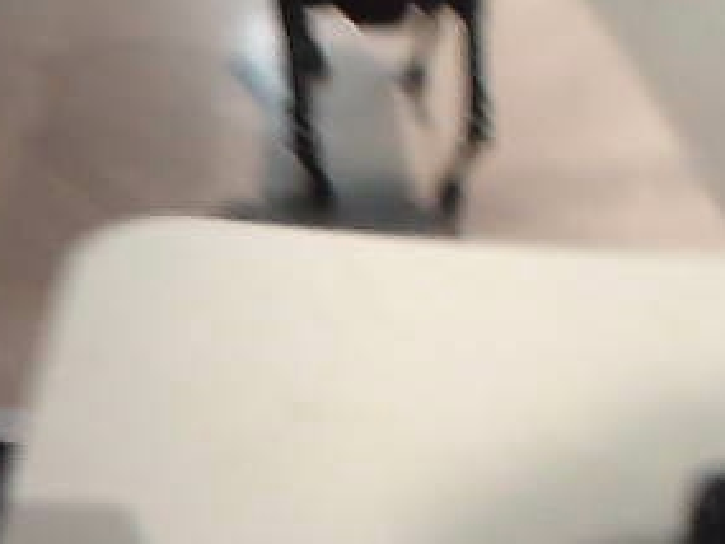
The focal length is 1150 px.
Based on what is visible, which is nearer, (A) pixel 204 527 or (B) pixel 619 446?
(A) pixel 204 527

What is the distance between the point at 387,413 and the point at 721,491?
14.5 centimetres

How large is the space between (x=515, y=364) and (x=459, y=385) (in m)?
0.031

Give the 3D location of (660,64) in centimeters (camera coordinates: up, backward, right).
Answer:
(47.4, -257.4, 68.2)

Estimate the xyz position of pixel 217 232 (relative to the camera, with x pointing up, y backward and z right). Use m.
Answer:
(0.020, -0.596, -0.073)

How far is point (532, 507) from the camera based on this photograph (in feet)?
1.503

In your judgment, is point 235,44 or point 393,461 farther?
point 235,44

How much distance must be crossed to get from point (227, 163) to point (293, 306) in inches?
61.36

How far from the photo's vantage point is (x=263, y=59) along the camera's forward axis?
2447mm

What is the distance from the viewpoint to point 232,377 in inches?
20.06

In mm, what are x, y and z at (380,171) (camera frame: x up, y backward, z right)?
(182, -2090, 32)

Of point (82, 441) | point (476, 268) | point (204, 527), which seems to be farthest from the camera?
point (476, 268)

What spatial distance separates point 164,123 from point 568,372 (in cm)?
175.1

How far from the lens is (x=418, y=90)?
2374mm

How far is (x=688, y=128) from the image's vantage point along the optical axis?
232.4 centimetres

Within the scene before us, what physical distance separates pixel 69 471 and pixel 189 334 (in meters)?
0.091

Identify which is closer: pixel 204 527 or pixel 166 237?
pixel 204 527

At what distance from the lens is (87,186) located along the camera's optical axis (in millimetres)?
1985

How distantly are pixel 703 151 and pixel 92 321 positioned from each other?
190.4 cm

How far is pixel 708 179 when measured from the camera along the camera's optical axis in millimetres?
2144

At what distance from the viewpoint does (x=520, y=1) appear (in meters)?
2.826

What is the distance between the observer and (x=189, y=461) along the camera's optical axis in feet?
1.533

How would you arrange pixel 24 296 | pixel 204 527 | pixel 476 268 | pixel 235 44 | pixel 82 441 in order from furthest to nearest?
pixel 235 44
pixel 24 296
pixel 476 268
pixel 82 441
pixel 204 527
